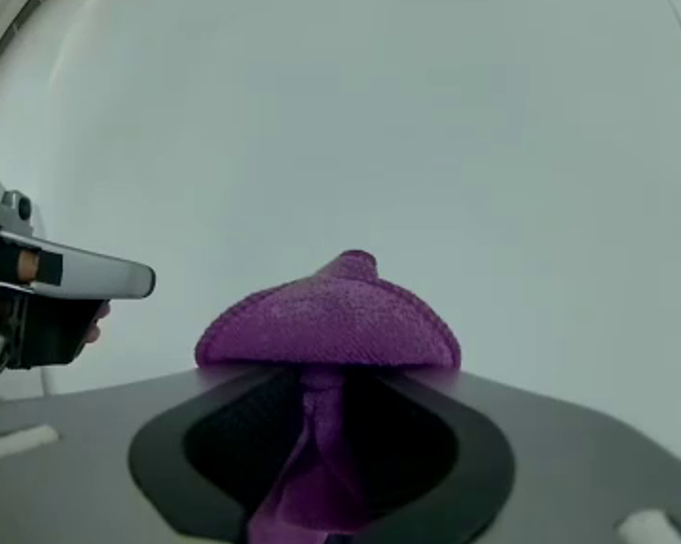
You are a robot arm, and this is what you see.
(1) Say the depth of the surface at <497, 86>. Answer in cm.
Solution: The surface at <497, 86> sits about 29.1 cm away.
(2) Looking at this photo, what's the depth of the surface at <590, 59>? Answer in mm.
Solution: Around 241 mm.
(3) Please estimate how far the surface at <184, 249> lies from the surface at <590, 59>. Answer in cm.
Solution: Around 69.4 cm.
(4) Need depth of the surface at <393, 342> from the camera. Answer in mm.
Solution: I'd say 94 mm.
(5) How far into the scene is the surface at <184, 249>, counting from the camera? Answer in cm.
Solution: Around 46.5 cm.
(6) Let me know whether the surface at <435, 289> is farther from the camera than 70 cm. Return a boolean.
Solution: false
